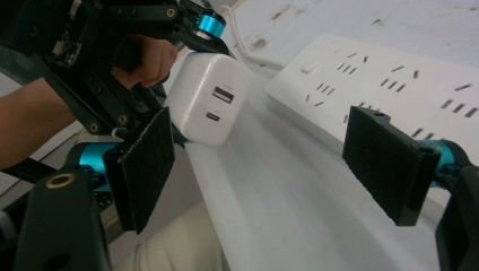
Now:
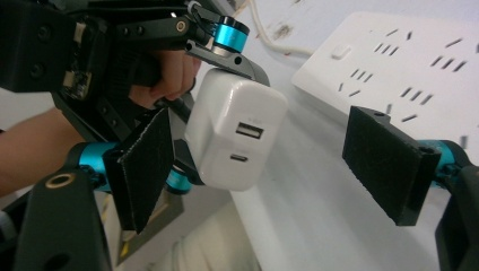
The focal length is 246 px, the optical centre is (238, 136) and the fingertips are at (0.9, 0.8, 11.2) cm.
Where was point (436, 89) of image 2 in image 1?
[383, 105]
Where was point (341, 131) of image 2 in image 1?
[307, 138]
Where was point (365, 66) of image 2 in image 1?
[329, 81]
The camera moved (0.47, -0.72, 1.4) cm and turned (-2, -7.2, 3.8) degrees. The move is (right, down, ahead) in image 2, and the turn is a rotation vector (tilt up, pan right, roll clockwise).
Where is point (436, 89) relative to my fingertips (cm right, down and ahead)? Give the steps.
In image 1: (383, 105)
Lens distortion: small
With the camera's turn undone = (383, 105) rotated by (2, 7.2, -3.8) degrees = (426, 82)
Disparity in x = 426 - 436 = -10 px
Pixels from centre = 426 - 238 = 188 px
Depth = (focal length × move right - pixels from centre × move ahead) / disparity = (246 × 0.47 - 188 × 1.4) / (-10) = (115.62 - 263.2) / (-10) = -147.58 / (-10) = 14.8 cm
Right of the camera ≈ 12.1 cm
Down from the camera ≈ -2.8 cm
From the fingertips = (right, down, depth) - fingertips = (12.1, -2.8, 14.8) - (0.9, 0.8, 11.2) = (11.2, -3.6, 3.6) cm
Between the fingers? no
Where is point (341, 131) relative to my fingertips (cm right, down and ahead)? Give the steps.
In image 1: (307, 138)
Lens distortion: small
With the camera's turn undone = (307, 138) rotated by (2, 7.2, -3.8) degrees = (341, 123)
Disparity in y = 123 - 131 = -8 px, too small to triangulate
Estimated depth ≈ 19.9 cm
Right of the camera = (x - centre x) × depth / focal length = (341 - 238) × 19.9 / 246 = 8.3 cm
Down from the camera = (y - centre y) × depth / focal length = (131 - 136) × 19.9 / 246 = -0.4 cm
From the fingertips = (right, down, depth) - fingertips = (8.3, -0.4, 19.9) - (0.9, 0.8, 11.2) = (7.4, -1.2, 8.7) cm
Between the fingers? no
